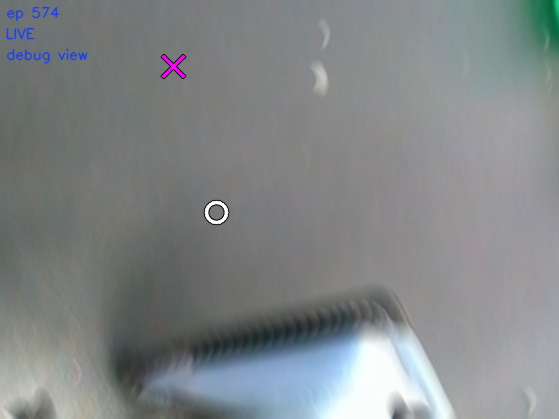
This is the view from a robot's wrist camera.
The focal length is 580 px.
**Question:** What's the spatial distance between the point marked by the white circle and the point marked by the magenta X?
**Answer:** 4.6cm

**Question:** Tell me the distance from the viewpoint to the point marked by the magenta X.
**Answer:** 17.0cm

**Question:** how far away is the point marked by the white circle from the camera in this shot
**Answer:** 18.0cm

